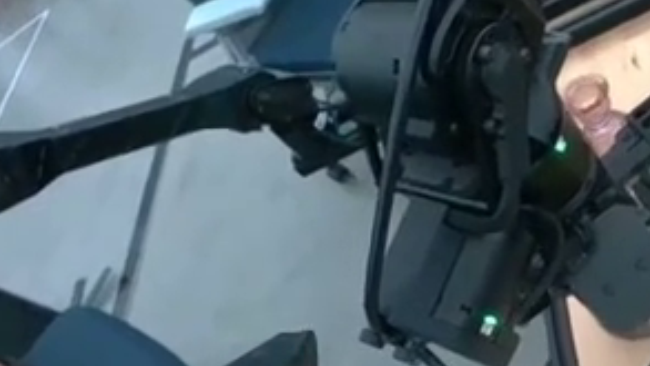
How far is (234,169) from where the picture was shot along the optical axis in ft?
8.519

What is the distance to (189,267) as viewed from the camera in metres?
2.425

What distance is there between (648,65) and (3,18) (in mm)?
5764

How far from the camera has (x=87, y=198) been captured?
3217 mm

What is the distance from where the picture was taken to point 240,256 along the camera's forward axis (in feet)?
7.472

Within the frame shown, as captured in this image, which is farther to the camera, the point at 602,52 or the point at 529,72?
the point at 602,52

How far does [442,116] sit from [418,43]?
0.097ft

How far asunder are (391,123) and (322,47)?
1.575 metres

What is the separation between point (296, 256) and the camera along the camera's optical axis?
2104mm

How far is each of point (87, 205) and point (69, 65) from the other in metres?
1.440

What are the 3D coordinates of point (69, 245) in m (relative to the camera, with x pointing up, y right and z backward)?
(-0.257, -1.011, -3.076)

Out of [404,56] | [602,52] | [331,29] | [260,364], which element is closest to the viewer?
[260,364]

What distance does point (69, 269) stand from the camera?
2.950 m

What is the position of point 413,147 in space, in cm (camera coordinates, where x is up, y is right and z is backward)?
(1.5, 3.8, -30.0)

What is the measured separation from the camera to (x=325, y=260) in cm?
201.8

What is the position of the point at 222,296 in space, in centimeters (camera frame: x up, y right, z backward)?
(-34.4, -29.8, -222.5)

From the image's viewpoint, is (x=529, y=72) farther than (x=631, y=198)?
No

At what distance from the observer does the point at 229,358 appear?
2.037 metres

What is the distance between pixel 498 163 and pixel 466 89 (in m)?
0.032

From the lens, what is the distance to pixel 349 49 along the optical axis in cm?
29.2

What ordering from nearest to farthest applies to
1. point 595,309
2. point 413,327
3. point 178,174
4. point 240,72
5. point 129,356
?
point 413,327 < point 595,309 < point 240,72 < point 129,356 < point 178,174

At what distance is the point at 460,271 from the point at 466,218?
2.3 centimetres

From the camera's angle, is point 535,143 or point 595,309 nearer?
point 535,143
